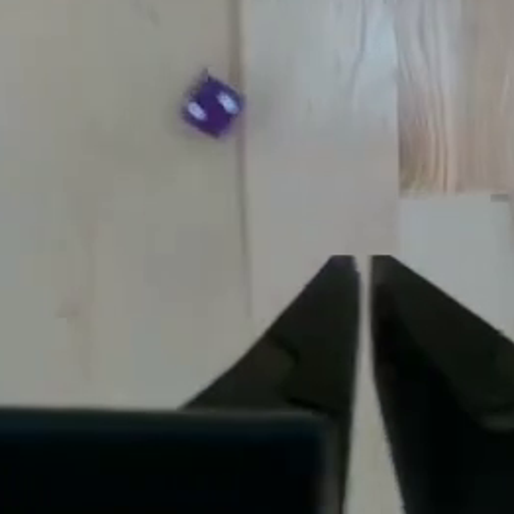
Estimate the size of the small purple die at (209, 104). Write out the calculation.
Real span ~ 1.3 cm
Edge pixels: (189, 92), (234, 120)
Span in pixels = sqrt((234 - 189)**2 + (120 - 92)**2) = 53 px
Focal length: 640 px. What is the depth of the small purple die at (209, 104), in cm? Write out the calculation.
Depth = focal length * real span / span in pixels = 640 * 1.3 / 53 = 15.7 cm
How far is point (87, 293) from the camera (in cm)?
17.4
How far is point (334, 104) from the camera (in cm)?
17.8
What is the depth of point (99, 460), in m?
0.035
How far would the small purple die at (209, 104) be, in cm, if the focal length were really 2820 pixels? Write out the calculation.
Depth = focal length * real span / span in pixels = 2820 * 1.3 / 53 = 69.2 cm
